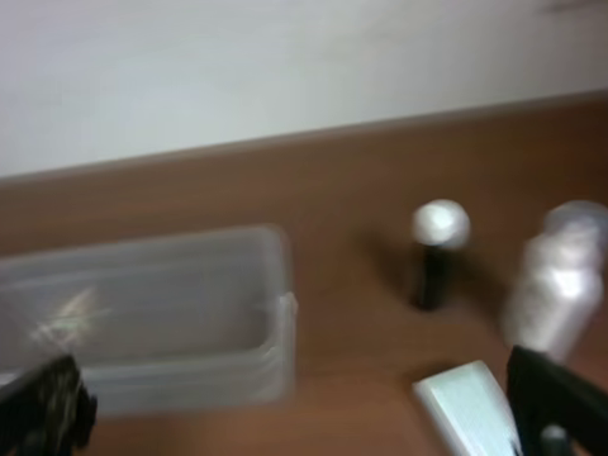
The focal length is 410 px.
The arm's lateral step to align the jaws with the white box at (476, 405) is 149 millimeters right.
The separation between the fingertips and the white spray bottle at (560, 279) measures 283 millimeters.
The approach depth from the fingertips to the white box at (476, 405) is about 151 millimeters.
Relative to the jaws, the side-to-side position of the black bottle at (431, 253) is 128 millimeters right.
In this camera frame, the fingers aim at the white box at (476, 405) once they move down.
The forward offset of the black bottle at (431, 253) from the gripper's fingertips along the gripper's axis is 232 millimeters.
